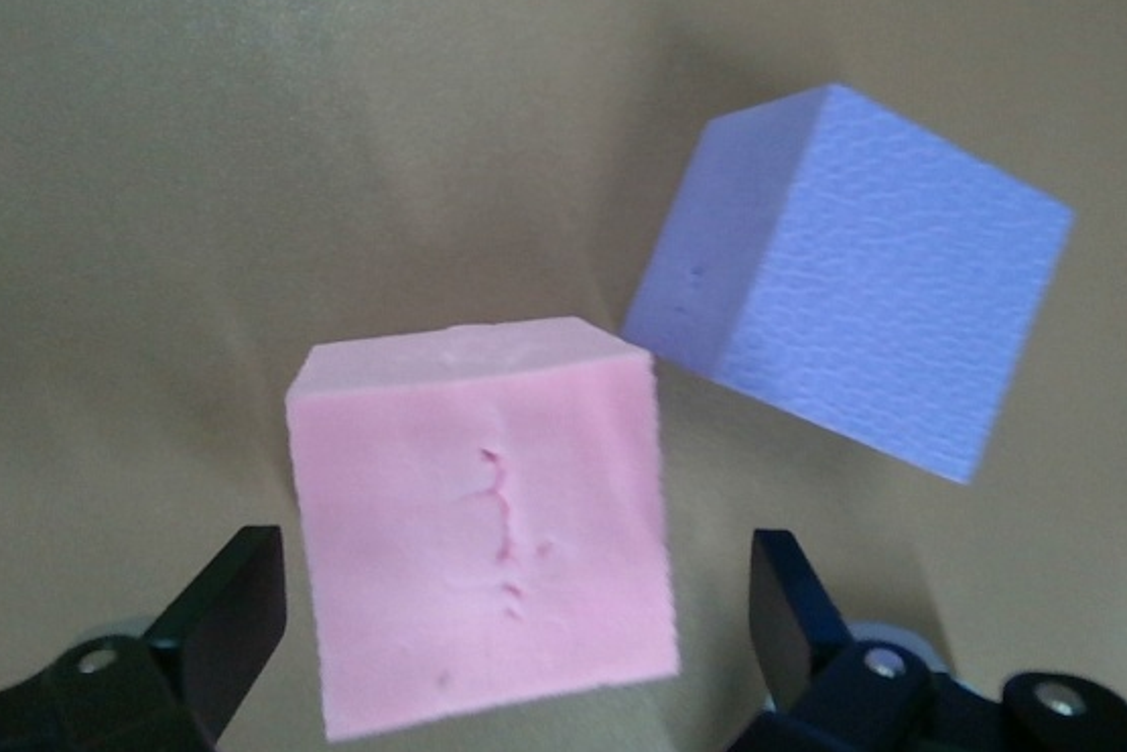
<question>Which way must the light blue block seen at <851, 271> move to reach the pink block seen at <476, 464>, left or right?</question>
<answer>left</answer>
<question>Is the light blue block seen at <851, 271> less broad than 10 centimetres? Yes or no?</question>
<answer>yes</answer>
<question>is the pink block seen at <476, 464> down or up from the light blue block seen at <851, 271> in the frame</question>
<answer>down</answer>
